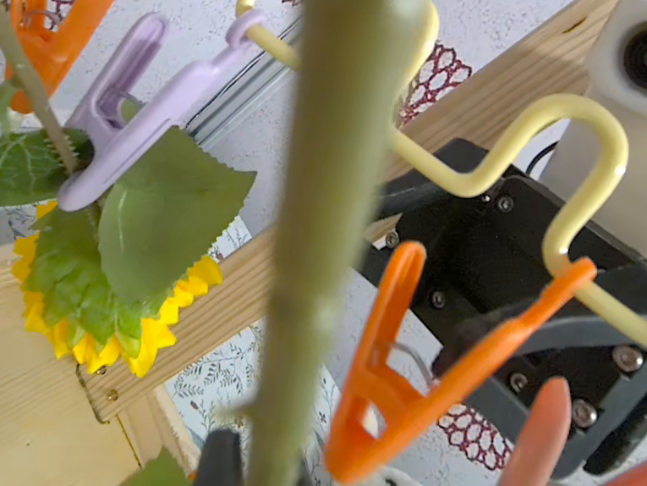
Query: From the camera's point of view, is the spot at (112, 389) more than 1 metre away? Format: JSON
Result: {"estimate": false}
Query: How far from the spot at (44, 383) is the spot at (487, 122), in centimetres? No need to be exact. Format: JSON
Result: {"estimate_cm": 37}
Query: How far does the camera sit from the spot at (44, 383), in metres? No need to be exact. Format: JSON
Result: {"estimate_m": 0.45}
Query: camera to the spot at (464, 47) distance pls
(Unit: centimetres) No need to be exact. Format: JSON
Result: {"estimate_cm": 75}
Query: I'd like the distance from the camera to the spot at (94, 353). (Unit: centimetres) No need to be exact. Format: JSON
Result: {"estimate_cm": 22}
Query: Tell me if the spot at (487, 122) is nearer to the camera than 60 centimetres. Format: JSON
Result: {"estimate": true}
